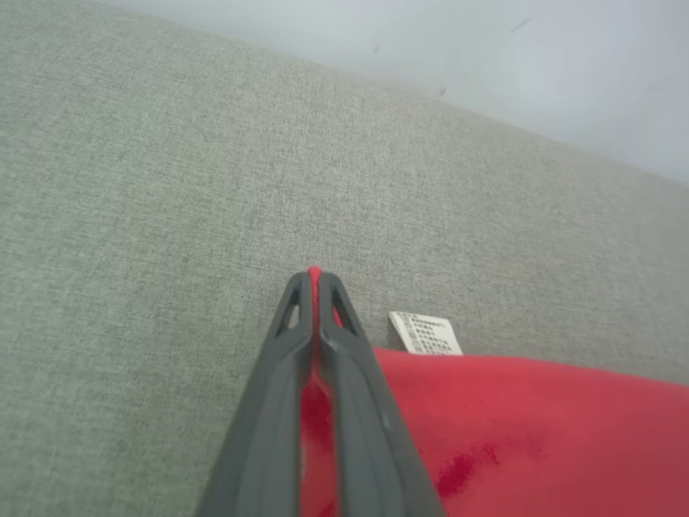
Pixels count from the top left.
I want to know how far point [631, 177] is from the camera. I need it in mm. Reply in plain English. Looking through the camera, point [631, 177] is about 266 mm away.
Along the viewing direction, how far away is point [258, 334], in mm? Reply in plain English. Along the camera's viewing axis, point [258, 334] is 111 mm out.
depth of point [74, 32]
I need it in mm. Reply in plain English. Relative to the camera, point [74, 32] sits at a depth of 144 mm.
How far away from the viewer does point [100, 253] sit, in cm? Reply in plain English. Point [100, 253] has a depth from the camera of 10.3 cm.
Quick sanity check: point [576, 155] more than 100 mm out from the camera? yes
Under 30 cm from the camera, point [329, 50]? no
